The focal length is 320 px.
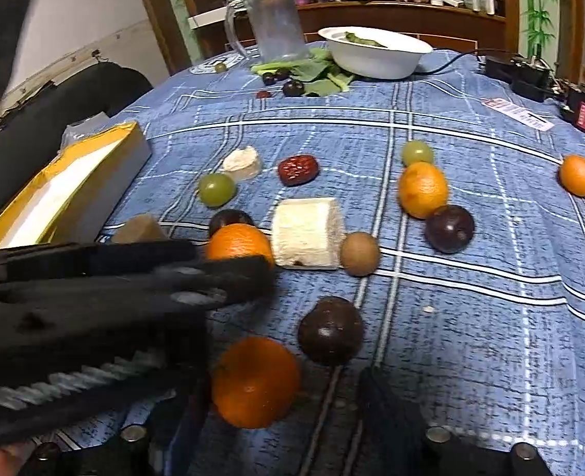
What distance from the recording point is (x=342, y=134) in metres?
0.267

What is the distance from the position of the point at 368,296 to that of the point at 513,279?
83 millimetres

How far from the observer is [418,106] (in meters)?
0.295

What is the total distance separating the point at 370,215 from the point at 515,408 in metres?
0.133

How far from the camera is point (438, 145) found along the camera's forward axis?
0.235 m

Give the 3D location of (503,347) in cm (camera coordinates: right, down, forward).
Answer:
(9.7, 4.5, 11.4)

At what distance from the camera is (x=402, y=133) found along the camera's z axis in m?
0.253

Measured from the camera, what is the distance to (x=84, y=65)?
1059 mm

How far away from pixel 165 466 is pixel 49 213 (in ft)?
1.177

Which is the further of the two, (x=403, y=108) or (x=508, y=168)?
(x=403, y=108)

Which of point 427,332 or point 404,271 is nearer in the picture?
point 427,332

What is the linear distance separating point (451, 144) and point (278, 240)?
0.183 metres

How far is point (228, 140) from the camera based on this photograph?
0.977ft

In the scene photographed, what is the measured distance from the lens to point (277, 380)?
0.309ft

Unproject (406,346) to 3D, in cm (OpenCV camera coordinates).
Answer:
(5.0, 4.6, 12.6)

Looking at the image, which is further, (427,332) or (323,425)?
(427,332)

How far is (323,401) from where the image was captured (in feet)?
0.375

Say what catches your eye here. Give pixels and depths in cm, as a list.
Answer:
- dark plum (330, 330): 11.8 cm
